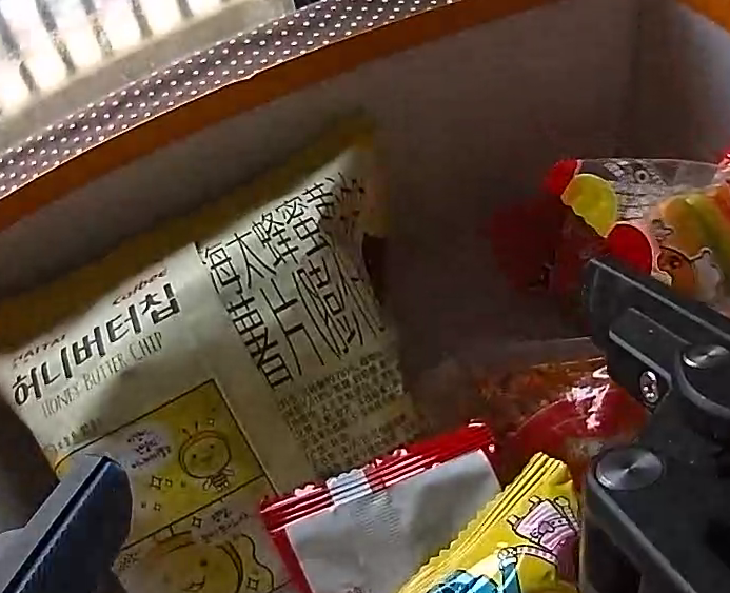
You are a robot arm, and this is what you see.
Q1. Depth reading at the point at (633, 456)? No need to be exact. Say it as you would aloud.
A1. seven centimetres

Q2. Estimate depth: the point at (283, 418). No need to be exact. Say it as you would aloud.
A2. fifteen centimetres

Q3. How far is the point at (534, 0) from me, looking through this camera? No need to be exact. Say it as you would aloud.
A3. nineteen centimetres

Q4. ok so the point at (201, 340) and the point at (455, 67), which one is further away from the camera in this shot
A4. the point at (455, 67)

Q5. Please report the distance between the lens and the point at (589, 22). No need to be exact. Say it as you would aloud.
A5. twenty centimetres

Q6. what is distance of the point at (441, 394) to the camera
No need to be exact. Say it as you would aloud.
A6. sixteen centimetres

